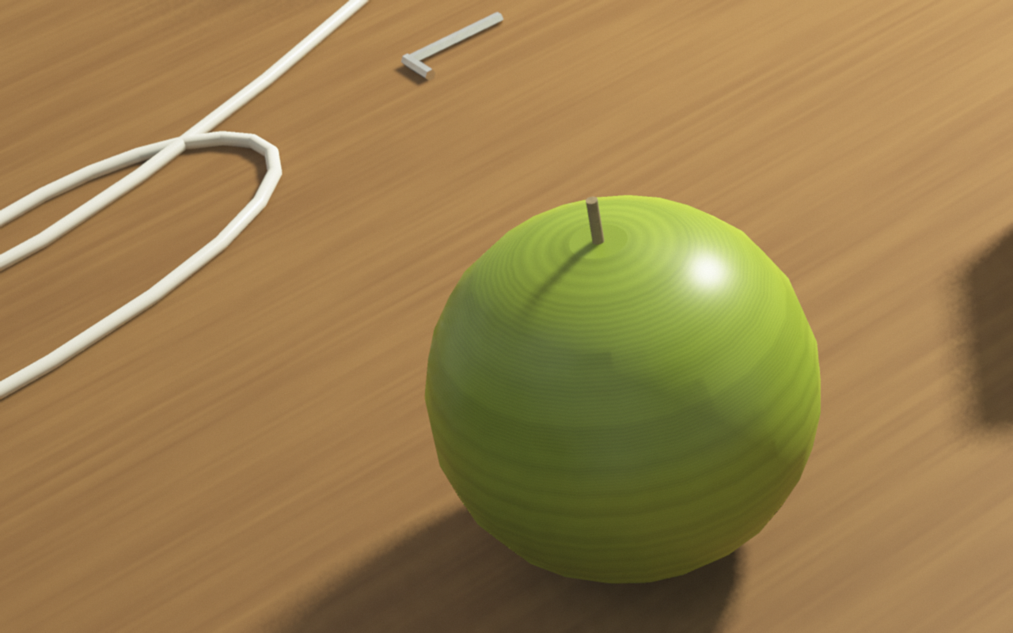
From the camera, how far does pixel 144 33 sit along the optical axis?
765 mm

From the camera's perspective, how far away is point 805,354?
19.81 inches

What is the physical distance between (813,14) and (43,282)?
0.767 ft

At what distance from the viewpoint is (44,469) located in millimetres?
595

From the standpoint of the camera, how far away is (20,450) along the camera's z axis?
1.976 feet

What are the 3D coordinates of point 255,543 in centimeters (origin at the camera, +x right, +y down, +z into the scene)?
(-5.8, 5.2, 56.0)

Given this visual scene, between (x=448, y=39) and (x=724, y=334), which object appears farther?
(x=448, y=39)

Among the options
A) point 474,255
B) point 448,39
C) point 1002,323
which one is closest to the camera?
point 1002,323

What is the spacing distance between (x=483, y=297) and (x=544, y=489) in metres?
0.042

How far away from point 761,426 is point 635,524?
3.2cm

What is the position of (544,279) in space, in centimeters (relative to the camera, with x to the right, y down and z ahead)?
(0.8, -0.7, 49.4)

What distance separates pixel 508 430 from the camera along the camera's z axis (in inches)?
19.24

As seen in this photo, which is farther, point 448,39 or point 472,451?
point 448,39

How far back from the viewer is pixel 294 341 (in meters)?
0.621

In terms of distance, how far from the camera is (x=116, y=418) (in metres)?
0.607

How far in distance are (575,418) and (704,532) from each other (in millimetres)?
38

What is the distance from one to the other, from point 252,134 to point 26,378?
114 mm

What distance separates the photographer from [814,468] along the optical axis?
551 millimetres

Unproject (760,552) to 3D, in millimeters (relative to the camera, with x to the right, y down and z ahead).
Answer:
(55, 51, 531)

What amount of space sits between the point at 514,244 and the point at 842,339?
0.113m

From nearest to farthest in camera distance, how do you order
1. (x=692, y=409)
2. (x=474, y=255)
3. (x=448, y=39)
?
(x=692, y=409) < (x=474, y=255) < (x=448, y=39)

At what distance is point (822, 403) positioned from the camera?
1.866 ft

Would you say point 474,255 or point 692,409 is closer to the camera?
point 692,409
